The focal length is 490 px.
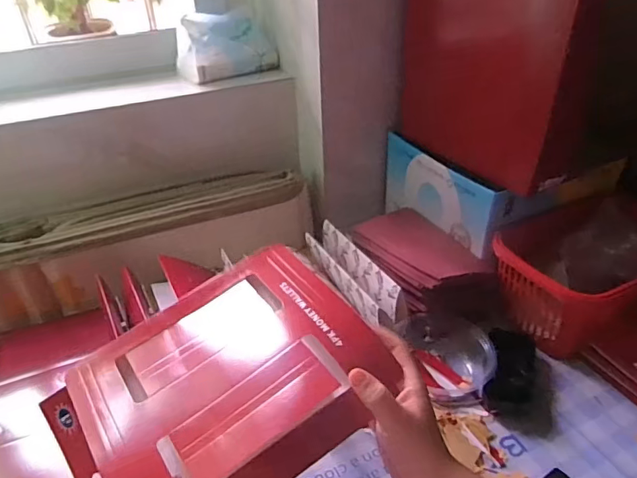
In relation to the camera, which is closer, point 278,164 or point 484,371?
point 484,371

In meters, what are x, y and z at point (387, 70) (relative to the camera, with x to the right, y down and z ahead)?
(0.097, -0.232, 0.712)

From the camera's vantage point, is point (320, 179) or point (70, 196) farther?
point (70, 196)

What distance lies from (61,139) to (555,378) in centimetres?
84.5

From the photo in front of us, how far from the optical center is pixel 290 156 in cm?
94.9

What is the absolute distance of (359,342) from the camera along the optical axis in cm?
40.0

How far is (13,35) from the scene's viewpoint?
945 millimetres

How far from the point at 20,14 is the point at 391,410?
3.241 ft

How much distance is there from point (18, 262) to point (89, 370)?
0.274 meters

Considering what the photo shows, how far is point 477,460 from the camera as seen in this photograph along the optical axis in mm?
458

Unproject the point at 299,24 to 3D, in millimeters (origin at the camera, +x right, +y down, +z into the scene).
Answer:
(-24, -283, 687)

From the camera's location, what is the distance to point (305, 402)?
37.4 cm

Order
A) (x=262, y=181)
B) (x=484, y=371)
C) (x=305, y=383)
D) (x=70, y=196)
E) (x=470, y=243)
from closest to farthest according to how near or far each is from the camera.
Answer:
(x=305, y=383) < (x=484, y=371) < (x=470, y=243) < (x=262, y=181) < (x=70, y=196)

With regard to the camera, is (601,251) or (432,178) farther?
(432,178)

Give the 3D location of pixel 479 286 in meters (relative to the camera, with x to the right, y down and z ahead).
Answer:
(0.200, 0.060, 0.604)

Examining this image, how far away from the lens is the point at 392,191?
0.769 m

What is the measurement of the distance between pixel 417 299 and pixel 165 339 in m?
0.290

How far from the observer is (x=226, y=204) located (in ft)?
2.204

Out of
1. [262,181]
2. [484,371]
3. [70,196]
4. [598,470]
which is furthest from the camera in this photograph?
[70,196]

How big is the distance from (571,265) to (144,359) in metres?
0.495

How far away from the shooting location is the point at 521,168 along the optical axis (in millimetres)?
666

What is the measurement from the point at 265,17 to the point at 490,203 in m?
0.463

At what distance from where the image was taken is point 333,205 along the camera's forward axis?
29.77 inches
